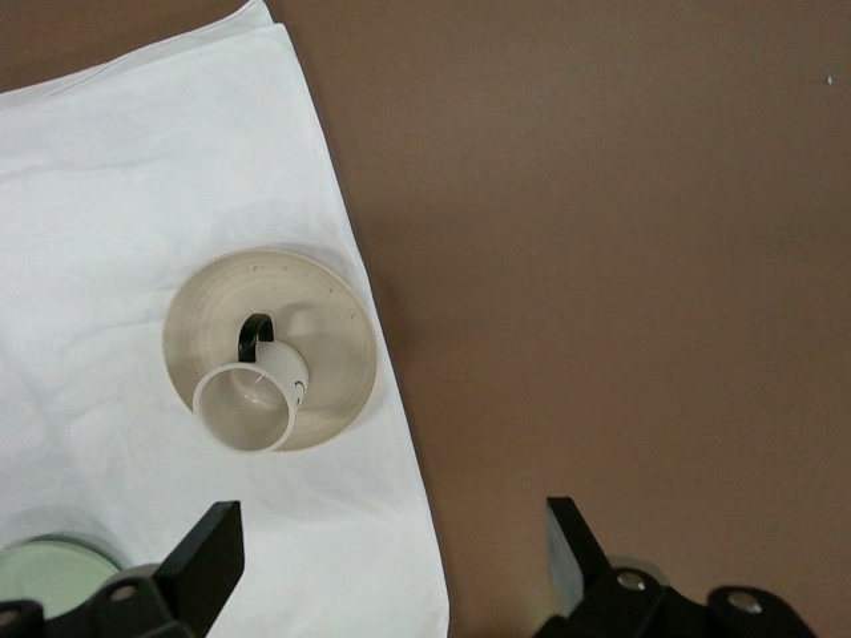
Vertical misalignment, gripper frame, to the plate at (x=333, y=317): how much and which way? up 20 mm
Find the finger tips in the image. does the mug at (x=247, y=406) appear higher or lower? higher
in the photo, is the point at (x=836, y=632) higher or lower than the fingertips lower
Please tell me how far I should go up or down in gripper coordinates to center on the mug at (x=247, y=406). down 80 mm
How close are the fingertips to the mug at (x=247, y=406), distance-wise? 445 mm
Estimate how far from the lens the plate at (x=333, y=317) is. 540 mm
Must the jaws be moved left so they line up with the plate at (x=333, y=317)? yes
